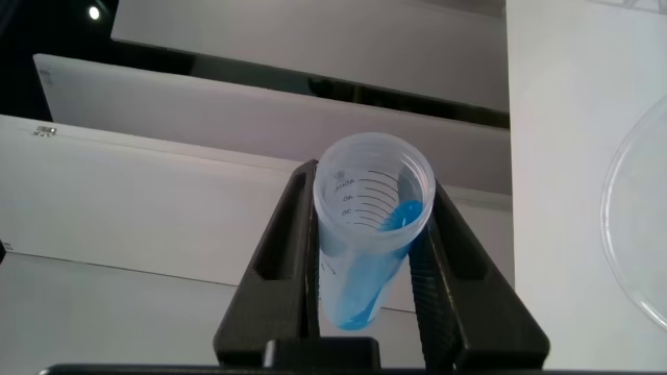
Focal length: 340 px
Let me know how far beyond the point at [475, 225] the point at [68, 308] sits along the viewing direction. Use cm. Format: JSON
Answer: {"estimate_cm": 16.9}
Find the depth of the point at [261, 79]. Use cm. Format: JSON
Answer: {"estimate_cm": 143.3}
What depth would a depth sensor at the camera report for the point at [610, 43]? Use cm. Format: JSON
Answer: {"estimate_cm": 25.0}
Camera-to-point at [344, 130] range? Use cm. Format: JSON
Answer: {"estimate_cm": 102.6}
How far away from the viewer does the point at [166, 26] sit? Use cm. Format: JSON
Answer: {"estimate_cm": 136.4}
distance camera the point at [335, 60]
Use cm. Format: JSON
Answer: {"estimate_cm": 140.7}
